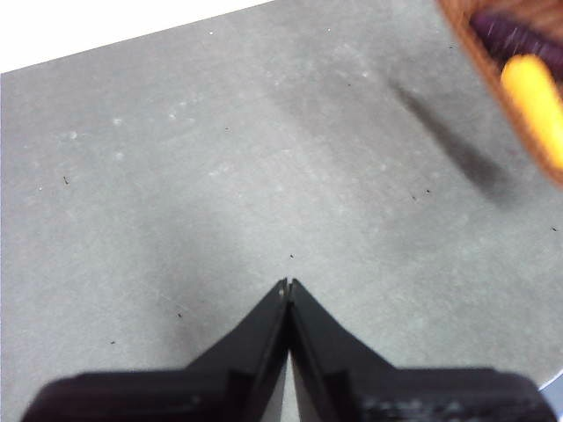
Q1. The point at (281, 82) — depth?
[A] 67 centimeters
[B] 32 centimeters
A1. A

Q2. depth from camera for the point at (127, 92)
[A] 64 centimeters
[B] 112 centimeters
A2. A

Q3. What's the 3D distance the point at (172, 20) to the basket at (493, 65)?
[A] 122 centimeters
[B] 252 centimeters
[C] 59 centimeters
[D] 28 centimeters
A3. C

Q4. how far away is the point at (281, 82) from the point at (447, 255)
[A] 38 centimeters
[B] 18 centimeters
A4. A

